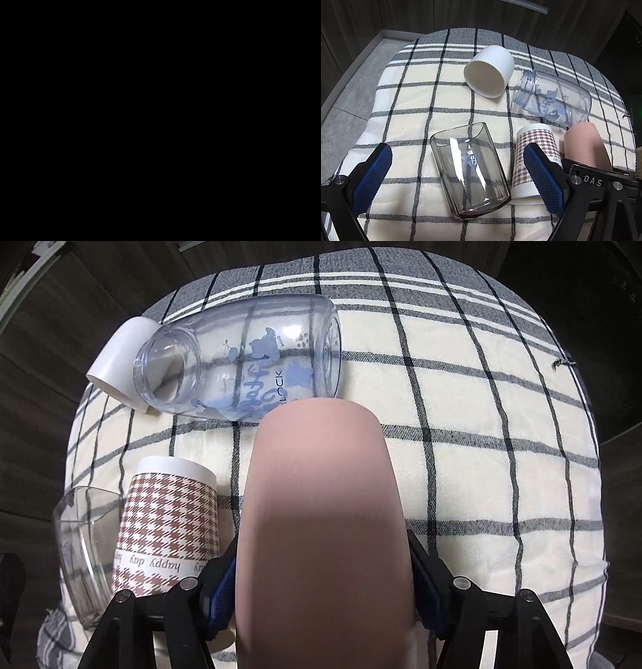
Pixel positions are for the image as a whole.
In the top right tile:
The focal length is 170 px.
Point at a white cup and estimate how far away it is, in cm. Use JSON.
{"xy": [488, 76], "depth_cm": 23.8}
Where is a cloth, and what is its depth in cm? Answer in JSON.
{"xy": [410, 103], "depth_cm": 25.3}
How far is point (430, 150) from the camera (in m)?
0.213
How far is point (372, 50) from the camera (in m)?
1.030
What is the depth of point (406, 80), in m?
0.279
